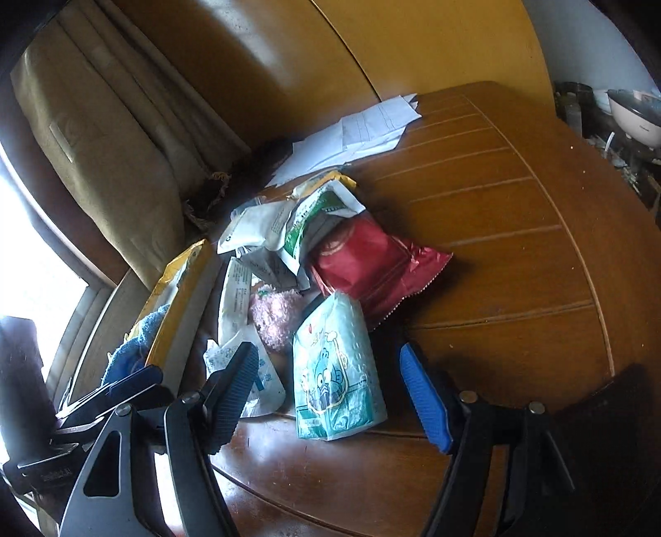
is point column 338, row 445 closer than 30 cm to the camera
yes
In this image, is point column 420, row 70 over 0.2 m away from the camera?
yes
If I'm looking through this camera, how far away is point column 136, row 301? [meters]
0.441 m
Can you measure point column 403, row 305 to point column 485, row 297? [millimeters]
56 mm
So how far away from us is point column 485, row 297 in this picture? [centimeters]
13.7 cm
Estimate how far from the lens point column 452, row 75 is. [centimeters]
37.5 cm
